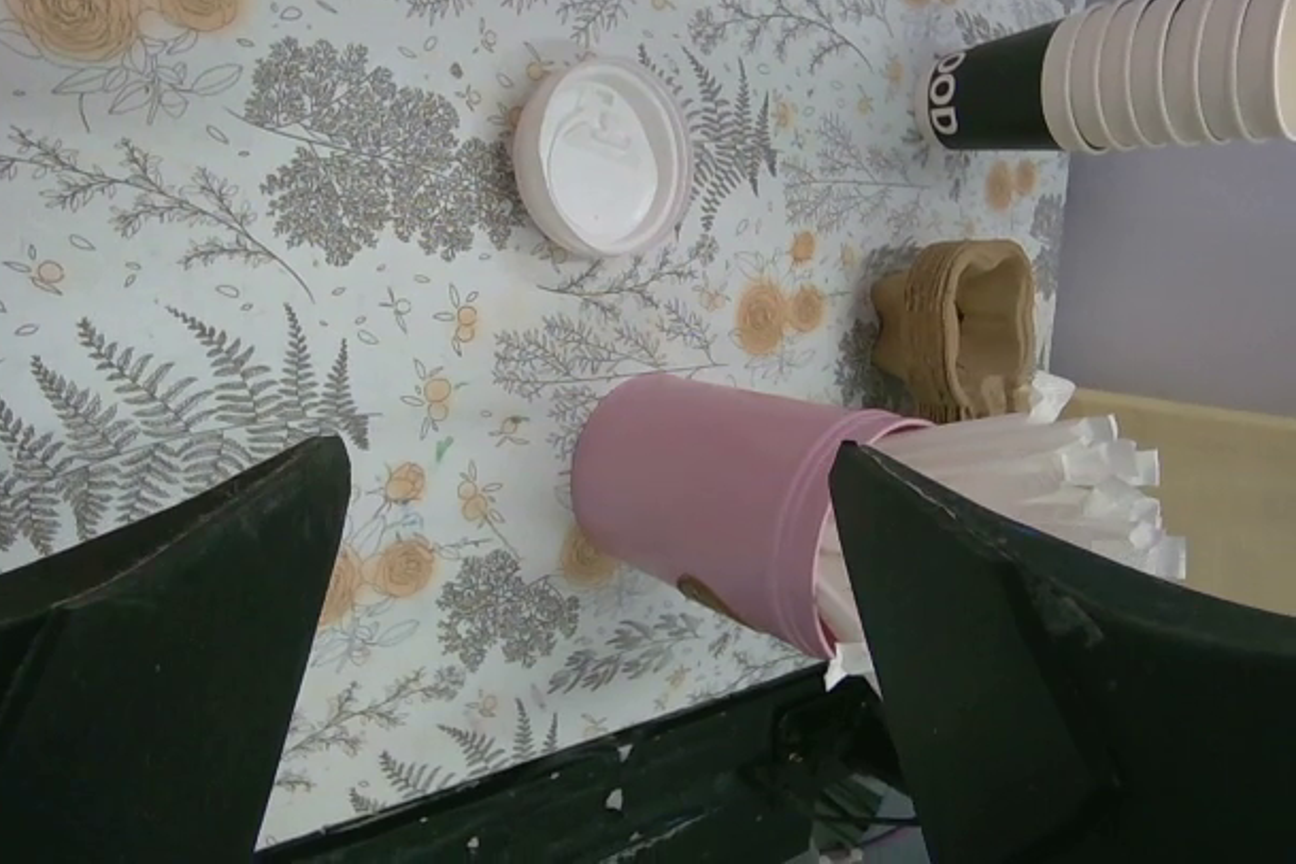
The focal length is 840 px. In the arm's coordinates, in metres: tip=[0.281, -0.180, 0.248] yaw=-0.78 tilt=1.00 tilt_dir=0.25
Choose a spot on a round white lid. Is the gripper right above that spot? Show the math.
Round white lid: at (603, 139)
Spot straight below the gripper: (234, 373)
Error right in the picture ≈ 0.160 m
Error up in the picture ≈ 0.105 m
Picture right, in the arm's axes = (cos(yaw), sin(yaw)) = (cos(-0.78), sin(-0.78)) = (0.711, -0.703)
Picture up, in the arm's axes = (-sin(yaw), cos(yaw)) = (0.703, 0.711)
Move = error right × picture right + error up × picture up = 0.160 × (0.711, -0.703) + 0.105 × (0.703, 0.711) = (0.188, -0.038) m
New position = tip + move = (0.281, -0.180) + (0.188, -0.038) = (0.469, -0.218) m
Length of the move = √(0.188² + (-0.038)²) = 0.192 m
Lined up (within 0.02 m)? 0.192 ≥ 0.02, so no
